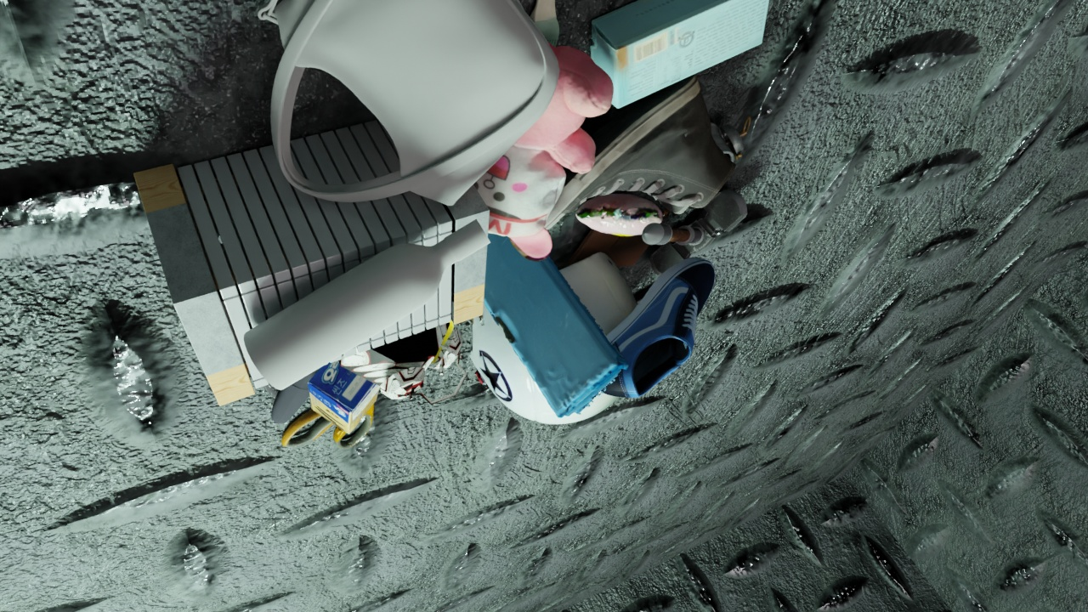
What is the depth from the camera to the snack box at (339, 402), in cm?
86.5
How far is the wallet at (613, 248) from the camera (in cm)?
102.4
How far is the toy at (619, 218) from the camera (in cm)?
93.5
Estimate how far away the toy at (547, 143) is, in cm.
72.3
